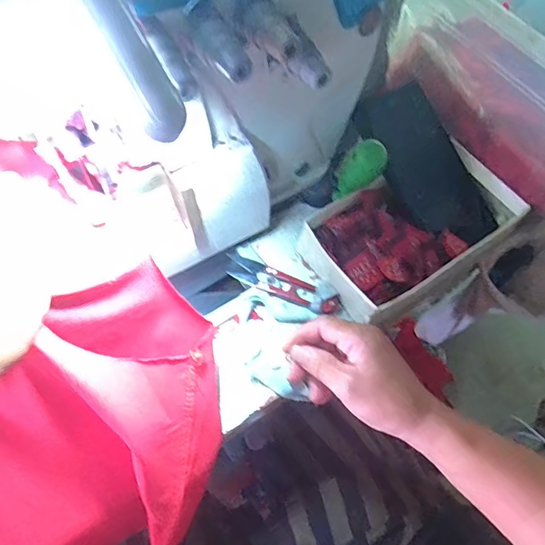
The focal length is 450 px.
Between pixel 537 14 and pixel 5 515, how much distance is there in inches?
25.64

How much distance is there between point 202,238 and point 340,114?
163 millimetres

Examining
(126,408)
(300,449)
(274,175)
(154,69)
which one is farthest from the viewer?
(300,449)

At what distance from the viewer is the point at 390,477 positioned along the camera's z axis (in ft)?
1.516

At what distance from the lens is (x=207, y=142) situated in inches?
12.29

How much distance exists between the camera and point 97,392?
28.1 centimetres

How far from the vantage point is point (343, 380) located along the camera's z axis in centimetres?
31.6

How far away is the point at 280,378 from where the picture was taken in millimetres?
362

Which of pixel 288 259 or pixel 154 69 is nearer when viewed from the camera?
pixel 154 69

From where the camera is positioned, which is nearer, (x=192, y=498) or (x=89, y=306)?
(x=89, y=306)

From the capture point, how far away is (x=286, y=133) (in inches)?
14.84

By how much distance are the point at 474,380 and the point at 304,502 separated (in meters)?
0.878

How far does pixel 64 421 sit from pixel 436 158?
39.9 cm

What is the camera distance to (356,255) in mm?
384

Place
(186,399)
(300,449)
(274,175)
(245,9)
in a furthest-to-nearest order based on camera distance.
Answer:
1. (300,449)
2. (274,175)
3. (186,399)
4. (245,9)

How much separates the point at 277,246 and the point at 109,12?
25.2 cm

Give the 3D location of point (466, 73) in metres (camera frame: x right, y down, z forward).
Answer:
(0.168, -0.172, 0.397)

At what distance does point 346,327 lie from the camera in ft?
1.069

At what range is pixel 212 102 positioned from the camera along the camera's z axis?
303mm

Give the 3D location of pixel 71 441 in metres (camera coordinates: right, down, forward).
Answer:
(-0.131, 0.110, 0.296)

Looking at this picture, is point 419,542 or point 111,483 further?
point 419,542

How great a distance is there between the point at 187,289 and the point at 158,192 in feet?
0.460

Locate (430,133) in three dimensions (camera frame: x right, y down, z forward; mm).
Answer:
(154, -136, 446)
